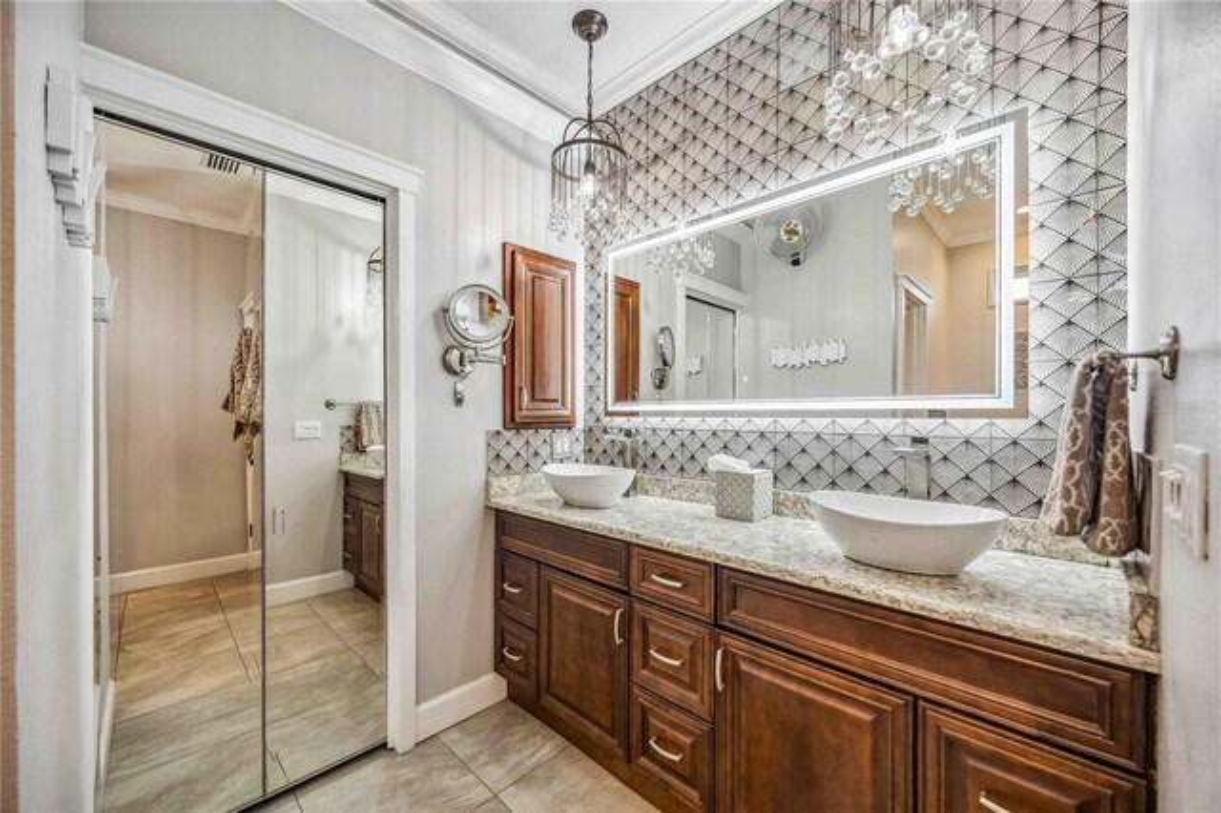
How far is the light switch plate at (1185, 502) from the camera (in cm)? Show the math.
Endpoints: (1196, 447), (1196, 557)
True size ≈ 13.1 cm
Apparent size = 557 − 447 = 110 px
Focal length ≈ 500 px
Distance from the camera = focal length × true size ÷ apparent size = 500 × 13.1 ÷ 110 = 59.5 cm
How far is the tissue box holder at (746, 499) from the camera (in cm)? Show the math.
Endpoints: (714, 494), (773, 494)
True size ≈ 21.3 cm
Apparent size = 773 − 714 = 59 px
Distance from the camera = focal length × true size ÷ apparent size = 500 × 21.3 ÷ 59 = 180.5 cm
